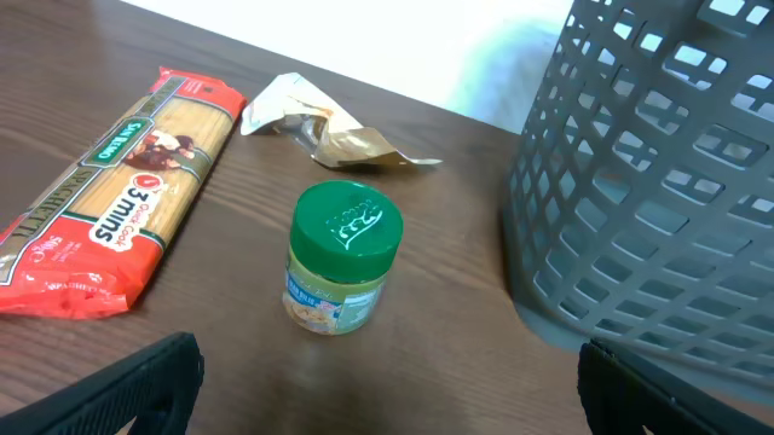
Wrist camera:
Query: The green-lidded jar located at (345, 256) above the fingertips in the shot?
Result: yes
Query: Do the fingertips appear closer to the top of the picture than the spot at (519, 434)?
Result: yes
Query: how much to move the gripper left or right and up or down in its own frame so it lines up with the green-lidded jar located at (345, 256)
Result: left 0.9 inches, down 1.5 inches
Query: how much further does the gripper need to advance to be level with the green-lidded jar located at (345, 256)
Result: about 4.3 inches
